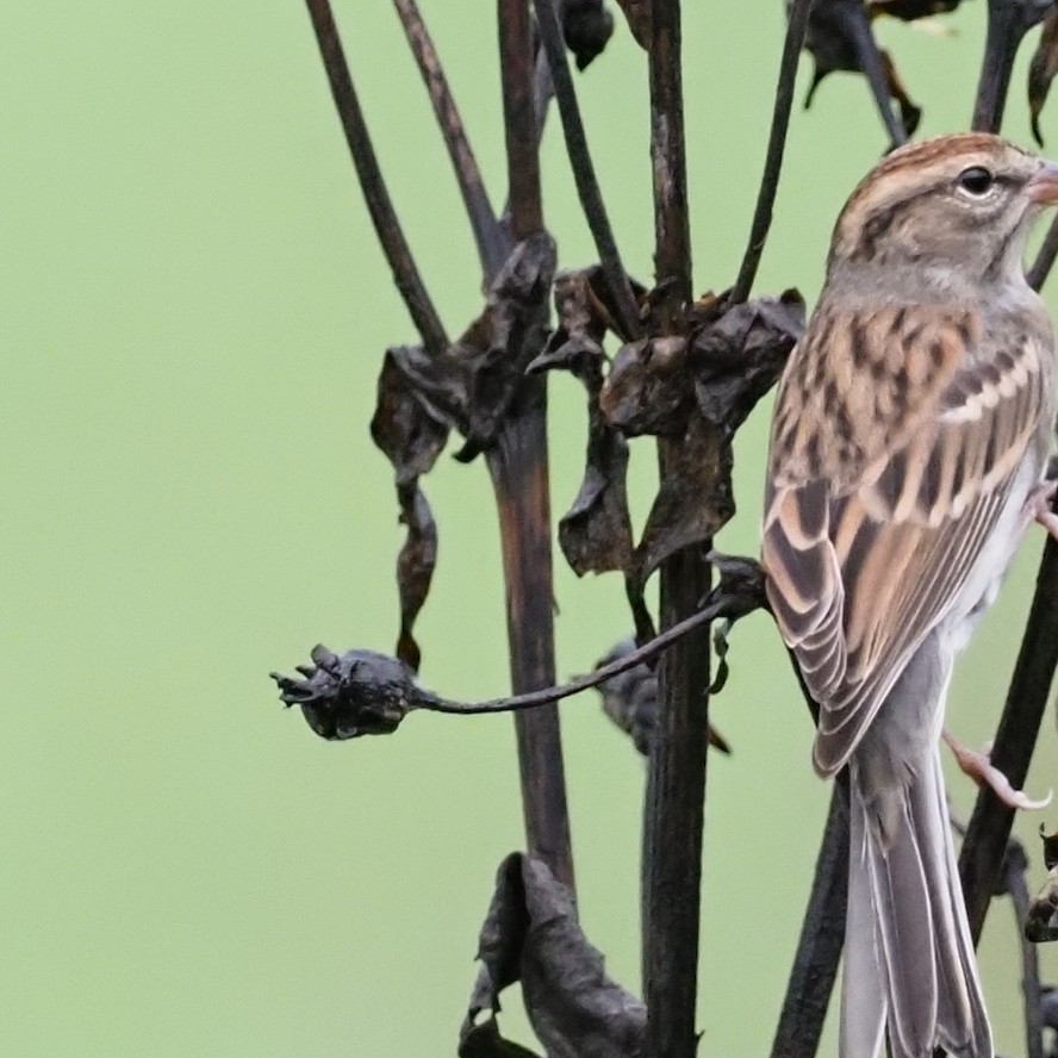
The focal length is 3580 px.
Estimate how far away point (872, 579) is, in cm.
48.3
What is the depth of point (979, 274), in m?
0.557
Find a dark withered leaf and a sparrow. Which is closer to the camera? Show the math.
Dark withered leaf: at (455, 406), depth ≈ 39.3 cm
Sparrow: at (910, 549), depth ≈ 49.2 cm
Compare the depths: 39.3 < 49.2
Answer: dark withered leaf
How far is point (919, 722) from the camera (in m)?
0.480
